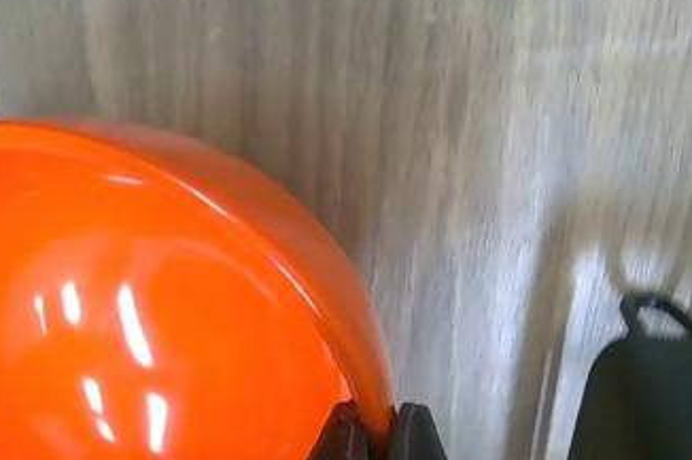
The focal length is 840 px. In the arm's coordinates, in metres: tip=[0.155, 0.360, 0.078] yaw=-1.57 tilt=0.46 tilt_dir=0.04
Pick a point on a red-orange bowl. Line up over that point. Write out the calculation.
Red-orange bowl: pixel (54, 350)
Where the gripper would land: (399, 290)
Error right in the image ≈ -0.070 m
Error up in the image ≈ 0.003 m
Image right, in the arm's axes = (cos(yaw), sin(yaw)) = (cos(-1.57), sin(-1.57)) = (0.001, -1.000)
Image up, in the arm's axes = (-sin(yaw), cos(yaw)) = (1.000, 0.001)
Move = error right · image right + error up · image up = -0.070 · (0.001, -1.000) + 0.003 · (1.000, 0.001) = (0.003, 0.070) m
Target = tip + move = (0.155, 0.360) + (0.003, 0.070) = (0.158, 0.430) m
Length of the move = √(0.003² + 0.070²) = 0.070 m
Lined up already (within 0.02 m)? 0.070 ≥ 0.02, so no
